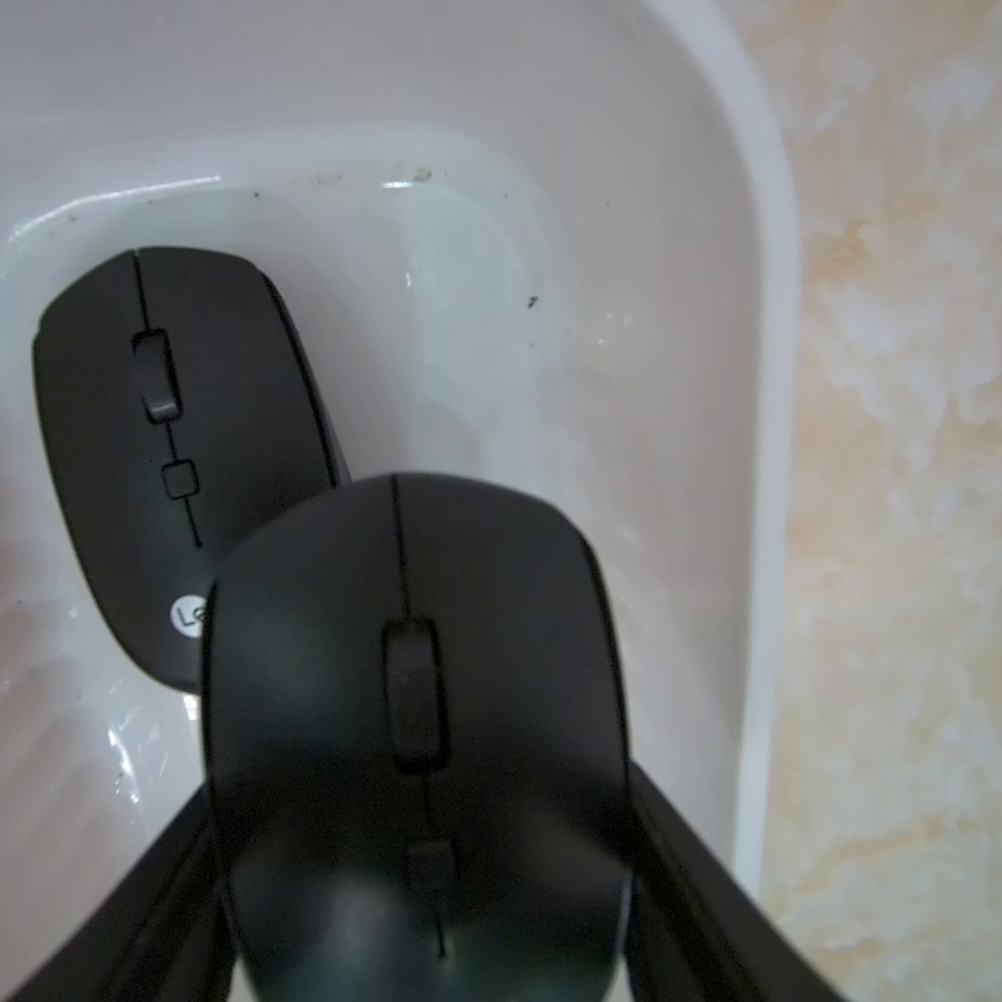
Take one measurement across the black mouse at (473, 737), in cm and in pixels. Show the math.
Actual size ≈ 5.3 cm
Edges: (204, 737), (626, 737)
Size in the image = 626 − 204 = 422 px
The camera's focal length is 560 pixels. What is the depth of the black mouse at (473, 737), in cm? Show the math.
Depth = focal length × actual size / size in the image = 560 × 5.3 / 422 = 7.0 cm
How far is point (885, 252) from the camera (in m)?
0.144
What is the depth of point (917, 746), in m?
0.192
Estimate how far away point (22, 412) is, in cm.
12.6
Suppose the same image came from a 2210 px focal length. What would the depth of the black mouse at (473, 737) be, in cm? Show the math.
Depth = focal length × actual size / size in the image = 2210 × 5.3 / 422 = 27.8 cm
